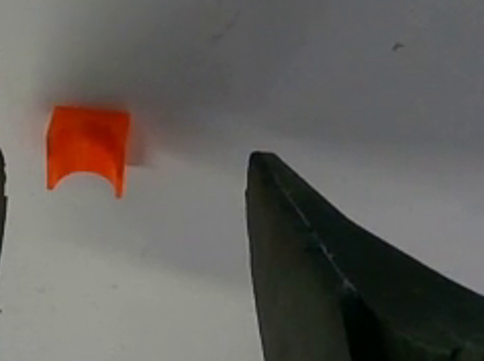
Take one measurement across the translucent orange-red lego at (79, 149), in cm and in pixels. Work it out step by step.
Physical span ≈ 1.6 cm
Edge pixels: (48, 146), (125, 154)
Span in the image = √((125 - 48)² + (154 - 146)²) = 77 px
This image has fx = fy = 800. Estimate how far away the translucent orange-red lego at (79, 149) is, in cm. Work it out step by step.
Depth = focal length · physical span / span in the image = 800 · 1.6 / 77 = 16.6 cm
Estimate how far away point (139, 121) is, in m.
0.163
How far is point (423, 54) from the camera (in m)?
0.145
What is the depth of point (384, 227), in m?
0.177
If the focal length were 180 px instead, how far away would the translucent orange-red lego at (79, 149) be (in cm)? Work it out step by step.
Depth = focal length · physical span / span in the image = 180 · 1.6 / 77 = 3.7 cm
